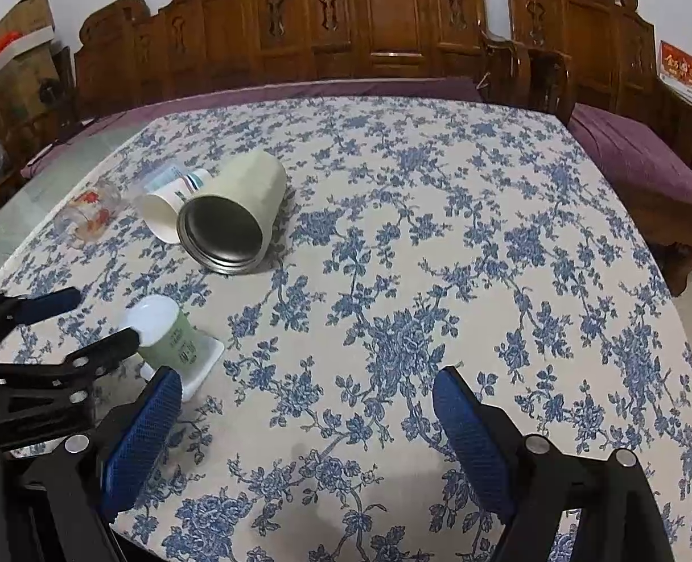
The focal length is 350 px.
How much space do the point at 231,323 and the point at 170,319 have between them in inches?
2.99

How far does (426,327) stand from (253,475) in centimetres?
17.5

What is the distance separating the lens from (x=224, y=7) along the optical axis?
1.094m

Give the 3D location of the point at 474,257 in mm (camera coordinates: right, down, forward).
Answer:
(129, -23, 335)

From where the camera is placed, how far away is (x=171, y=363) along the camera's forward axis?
234 mm

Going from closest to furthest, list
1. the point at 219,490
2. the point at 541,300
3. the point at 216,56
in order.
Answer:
1. the point at 219,490
2. the point at 541,300
3. the point at 216,56

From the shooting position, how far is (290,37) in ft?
3.785

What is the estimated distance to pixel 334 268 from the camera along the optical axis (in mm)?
336

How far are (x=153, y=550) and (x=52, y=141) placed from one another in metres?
2.061

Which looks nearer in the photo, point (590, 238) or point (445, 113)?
point (590, 238)

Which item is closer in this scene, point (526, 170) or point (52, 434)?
point (52, 434)

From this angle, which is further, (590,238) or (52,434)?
(590,238)

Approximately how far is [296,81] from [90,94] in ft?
4.224

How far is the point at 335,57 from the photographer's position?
1173 mm

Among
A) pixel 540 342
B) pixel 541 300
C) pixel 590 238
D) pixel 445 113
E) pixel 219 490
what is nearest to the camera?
pixel 219 490

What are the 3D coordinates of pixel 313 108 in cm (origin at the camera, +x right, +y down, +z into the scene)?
(-5.9, -35.5, 65.8)

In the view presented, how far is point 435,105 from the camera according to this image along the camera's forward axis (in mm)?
636

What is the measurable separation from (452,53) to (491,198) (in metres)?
1.036

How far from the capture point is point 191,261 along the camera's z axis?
35.8 centimetres

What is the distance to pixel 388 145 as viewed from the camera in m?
0.510

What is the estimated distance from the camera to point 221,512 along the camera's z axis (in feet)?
0.612

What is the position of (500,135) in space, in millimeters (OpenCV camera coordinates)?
(274, -250, 531)

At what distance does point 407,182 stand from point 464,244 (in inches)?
5.05
